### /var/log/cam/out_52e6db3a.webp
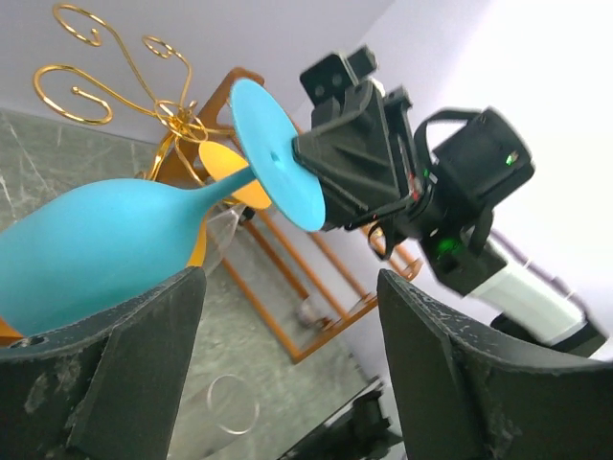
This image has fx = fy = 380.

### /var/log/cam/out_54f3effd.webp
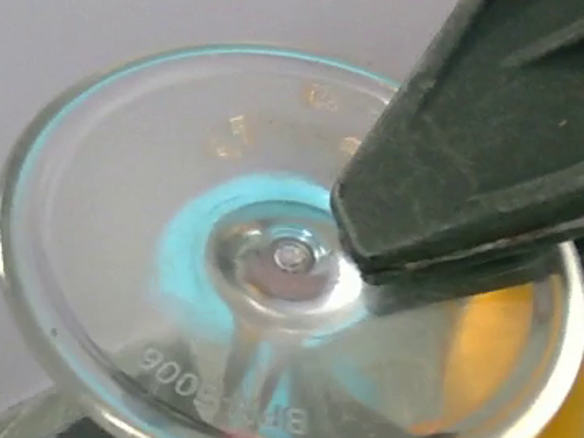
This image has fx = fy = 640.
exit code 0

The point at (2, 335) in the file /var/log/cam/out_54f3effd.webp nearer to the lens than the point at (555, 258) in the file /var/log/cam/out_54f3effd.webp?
nope
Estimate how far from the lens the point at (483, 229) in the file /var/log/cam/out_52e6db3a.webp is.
I'd estimate 33.4 centimeters.
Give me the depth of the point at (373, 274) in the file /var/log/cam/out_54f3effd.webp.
Close to 7.8 centimeters.
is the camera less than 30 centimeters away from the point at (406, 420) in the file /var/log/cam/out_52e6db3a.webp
yep
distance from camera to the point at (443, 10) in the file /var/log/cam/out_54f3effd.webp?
Approximately 83.7 centimeters.
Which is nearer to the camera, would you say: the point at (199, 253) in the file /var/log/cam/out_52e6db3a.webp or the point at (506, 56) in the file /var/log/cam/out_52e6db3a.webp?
Pretty sure it's the point at (199, 253) in the file /var/log/cam/out_52e6db3a.webp.
